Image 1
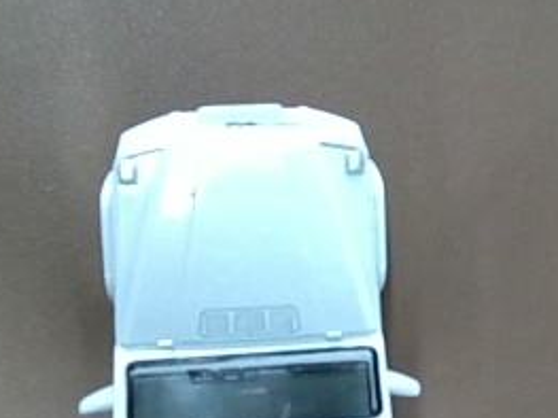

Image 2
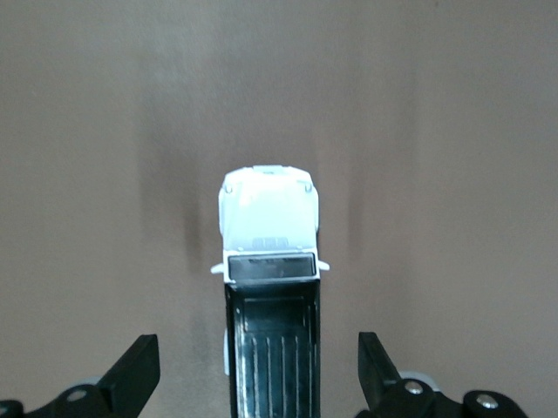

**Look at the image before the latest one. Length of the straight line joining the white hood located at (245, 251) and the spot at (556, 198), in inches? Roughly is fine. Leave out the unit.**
3

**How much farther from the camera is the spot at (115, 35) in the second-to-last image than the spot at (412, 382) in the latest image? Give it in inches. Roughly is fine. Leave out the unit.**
3

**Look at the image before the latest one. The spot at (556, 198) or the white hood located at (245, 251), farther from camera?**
spot at (556, 198)

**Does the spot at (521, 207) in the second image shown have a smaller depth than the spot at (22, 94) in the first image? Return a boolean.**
false

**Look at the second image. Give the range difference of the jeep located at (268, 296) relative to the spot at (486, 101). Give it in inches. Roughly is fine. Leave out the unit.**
-2

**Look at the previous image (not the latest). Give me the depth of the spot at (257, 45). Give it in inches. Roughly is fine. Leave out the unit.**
7

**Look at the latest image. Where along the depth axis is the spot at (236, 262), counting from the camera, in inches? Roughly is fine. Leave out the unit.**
6

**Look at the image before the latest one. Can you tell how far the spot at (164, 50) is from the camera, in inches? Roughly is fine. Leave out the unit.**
7

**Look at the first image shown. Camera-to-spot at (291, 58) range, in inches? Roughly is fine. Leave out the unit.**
7

